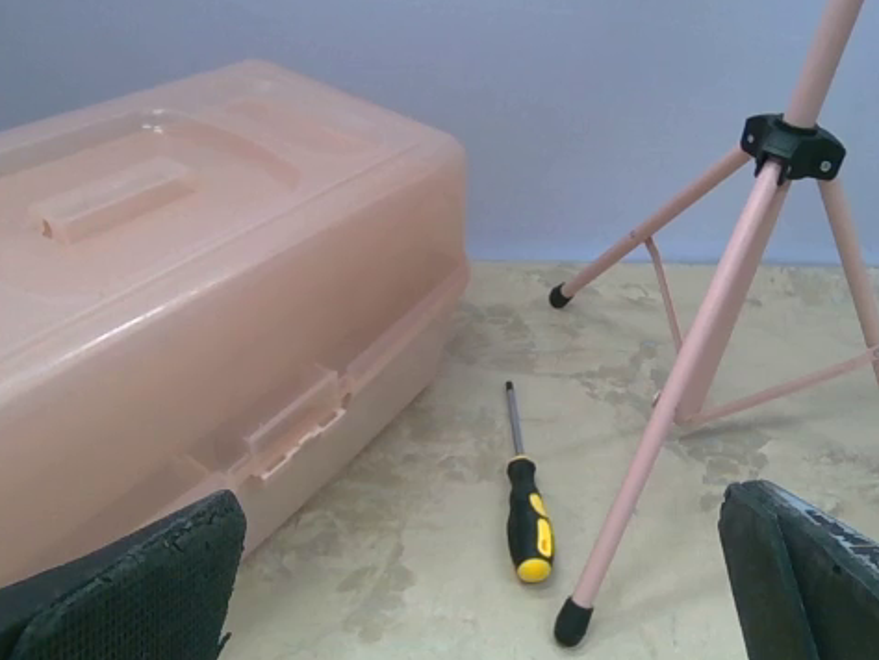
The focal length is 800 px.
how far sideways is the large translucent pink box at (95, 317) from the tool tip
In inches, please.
Left by 7.0 inches.
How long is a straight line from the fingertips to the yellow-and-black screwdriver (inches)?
~15.2 inches.
